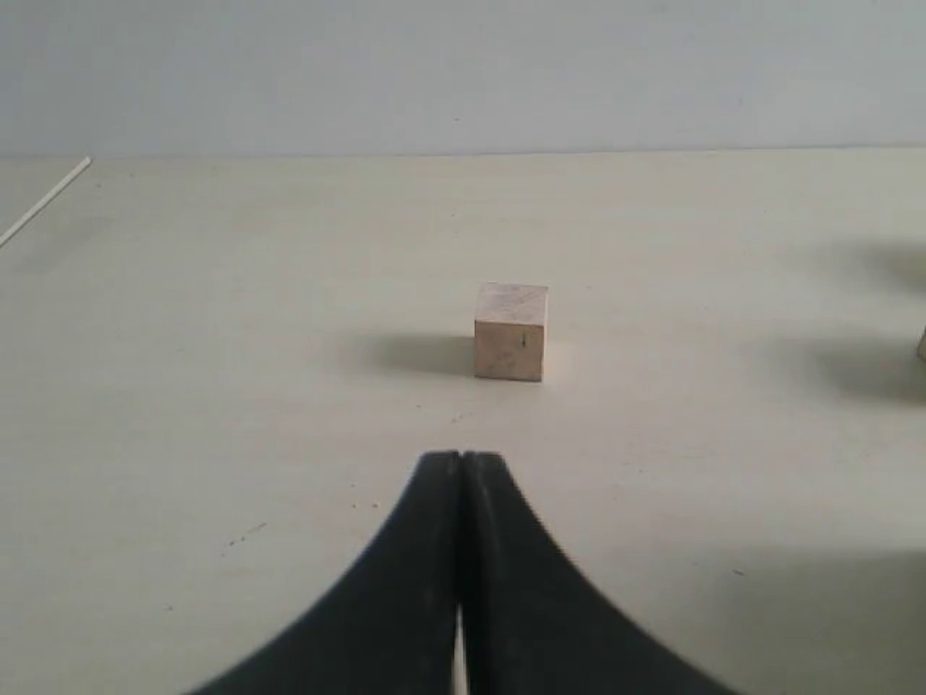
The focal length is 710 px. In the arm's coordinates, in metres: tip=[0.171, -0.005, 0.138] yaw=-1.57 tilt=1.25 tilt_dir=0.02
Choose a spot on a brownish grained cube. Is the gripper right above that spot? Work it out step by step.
Brownish grained cube: at (512, 310)
Going straight down, the gripper lands: below the image
Offset right in the image ≈ 0.020 m
Offset up in the image ≈ 0.226 m
Image right, in the arm's axes = (cos(yaw), sin(yaw)) = (cos(-1.57), sin(-1.57)) = (0.001, -1.000)
Image up, in the arm's axes = (-sin(yaw), cos(yaw)) = (1.000, 0.001)
Move = offset right * image right + offset up * image up = 0.020 * (0.001, -1.000) + 0.226 * (1.000, 0.001) = (0.226, -0.020) m
New position = tip + move = (0.171, -0.005) + (0.226, -0.020) = (0.397, -0.025) m
Length of the move = sqrt(0.226^2 + (-0.020)^2) = 0.227 m
Lined up (within 0.02 m)? 0.227 >= 0.02, so no
